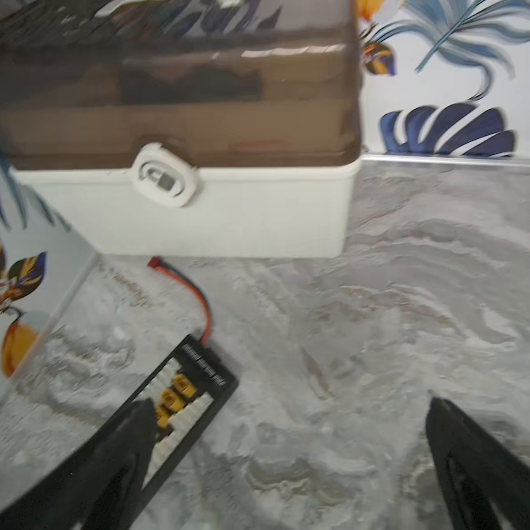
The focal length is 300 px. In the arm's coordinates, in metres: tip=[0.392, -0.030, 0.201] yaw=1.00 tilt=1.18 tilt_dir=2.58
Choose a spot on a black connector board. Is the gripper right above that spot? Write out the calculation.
Black connector board: at (196, 390)
Spot straight below the gripper: (303, 480)
Offset right in the image ≈ -0.092 m
Offset up in the image ≈ 0.060 m
Image right, in the arm's axes = (cos(yaw), sin(yaw)) = (cos(1.00), sin(1.00)) = (0.540, 0.841)
Image up, in the arm's axes = (-sin(yaw), cos(yaw)) = (-0.841, 0.540)
Move = offset right * image right + offset up * image up = -0.092 * (0.540, 0.841) + 0.060 * (-0.841, 0.540) = (-0.100, -0.045) m
Target = tip + move = (0.392, -0.030) + (-0.100, -0.045) = (0.292, -0.075) m
Length of the move = sqrt((-0.100)^2 + (-0.045)^2) = 0.110 m
Lined up (within 0.02 m)? 0.110 >= 0.02, so no
